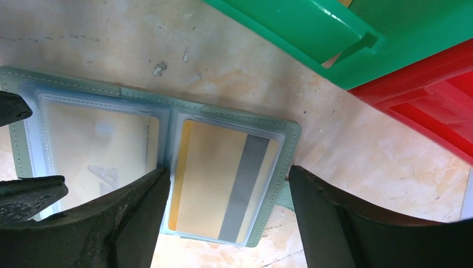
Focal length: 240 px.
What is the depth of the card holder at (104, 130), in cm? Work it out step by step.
True span ≈ 16.0 cm
Opposite edges: (11, 140), (280, 187)
Span in pixels = √((280 - 11)² + (187 - 140)²) = 273 px
Depth = focal length · true span / span in pixels = 240 · 16.0 / 273 = 14.1 cm
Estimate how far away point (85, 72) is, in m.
0.123
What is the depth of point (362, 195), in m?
0.168
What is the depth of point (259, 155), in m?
0.147
